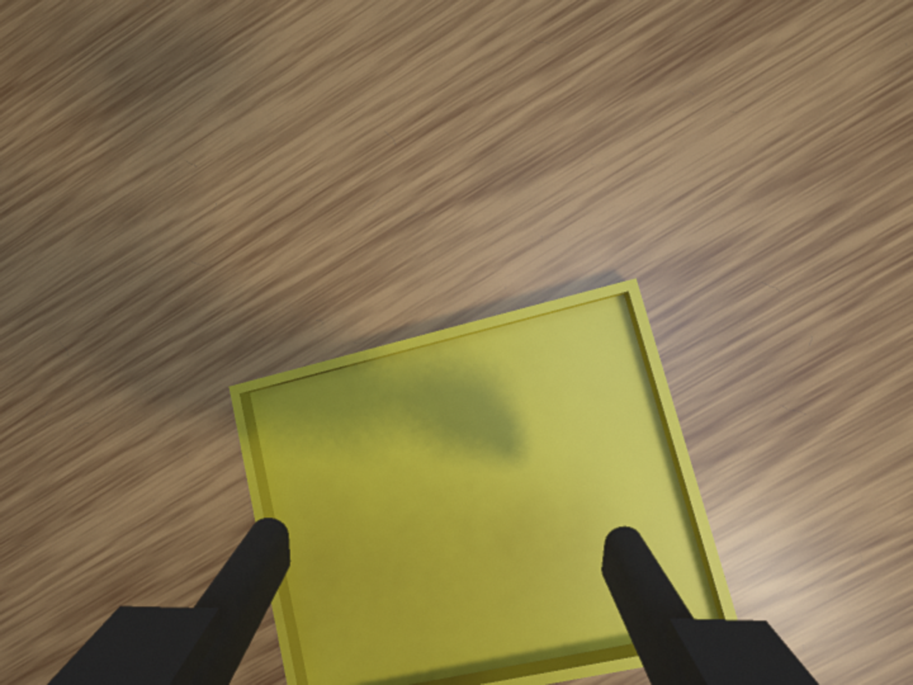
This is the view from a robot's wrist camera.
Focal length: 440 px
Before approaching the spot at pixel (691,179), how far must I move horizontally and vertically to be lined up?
11.2 cm right and 12.4 cm up to line up with the spot at pixel (691,179).

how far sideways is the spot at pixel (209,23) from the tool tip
13.1 cm left, more or less.

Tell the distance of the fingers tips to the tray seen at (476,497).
6.4 cm.

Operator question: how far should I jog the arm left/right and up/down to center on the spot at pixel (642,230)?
8.9 cm right and 10.1 cm up, roughly.

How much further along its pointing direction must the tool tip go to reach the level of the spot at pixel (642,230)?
8.9 cm more.

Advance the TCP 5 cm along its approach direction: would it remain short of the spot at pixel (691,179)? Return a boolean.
True

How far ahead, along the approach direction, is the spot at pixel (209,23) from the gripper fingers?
15.0 cm along the approach axis.

